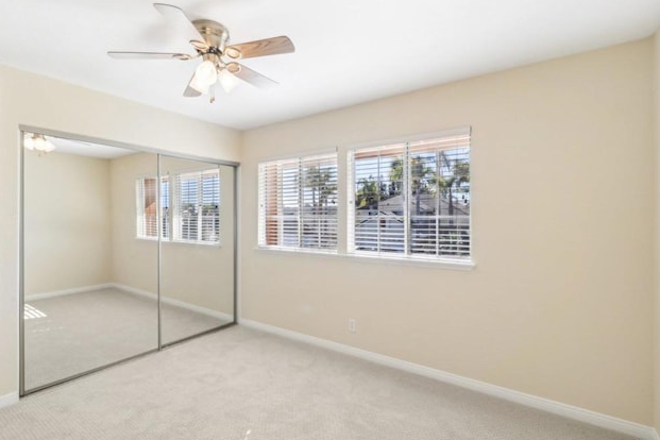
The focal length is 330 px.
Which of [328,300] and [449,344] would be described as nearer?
[449,344]

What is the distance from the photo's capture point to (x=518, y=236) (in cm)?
252

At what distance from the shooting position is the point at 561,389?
92.5 inches

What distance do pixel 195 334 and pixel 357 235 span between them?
7.41ft

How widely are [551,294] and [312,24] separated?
2451mm

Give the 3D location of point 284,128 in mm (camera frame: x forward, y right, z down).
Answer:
(3918, -546, -1097)

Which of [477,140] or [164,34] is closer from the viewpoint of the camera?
[164,34]

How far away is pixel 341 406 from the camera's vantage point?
8.00 feet

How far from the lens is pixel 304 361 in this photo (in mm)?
3188

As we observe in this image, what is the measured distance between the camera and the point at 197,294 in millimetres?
3903

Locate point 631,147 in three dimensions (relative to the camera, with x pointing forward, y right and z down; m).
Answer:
(2.14, 1.95, -0.47)

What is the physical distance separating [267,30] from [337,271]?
90.0 inches

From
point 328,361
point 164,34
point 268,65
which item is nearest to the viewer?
point 164,34

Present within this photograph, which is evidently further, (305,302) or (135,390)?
(305,302)

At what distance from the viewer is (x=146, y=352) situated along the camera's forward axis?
3.36m

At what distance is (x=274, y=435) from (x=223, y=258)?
8.17ft

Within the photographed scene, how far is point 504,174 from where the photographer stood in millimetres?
2574

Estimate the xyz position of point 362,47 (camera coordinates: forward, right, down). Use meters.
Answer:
(2.24, 0.22, -1.17)

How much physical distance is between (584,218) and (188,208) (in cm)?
370

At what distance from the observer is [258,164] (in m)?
4.14

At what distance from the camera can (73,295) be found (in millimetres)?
3014

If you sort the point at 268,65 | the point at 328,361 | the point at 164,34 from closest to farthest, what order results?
1. the point at 164,34
2. the point at 268,65
3. the point at 328,361

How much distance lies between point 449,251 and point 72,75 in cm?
344
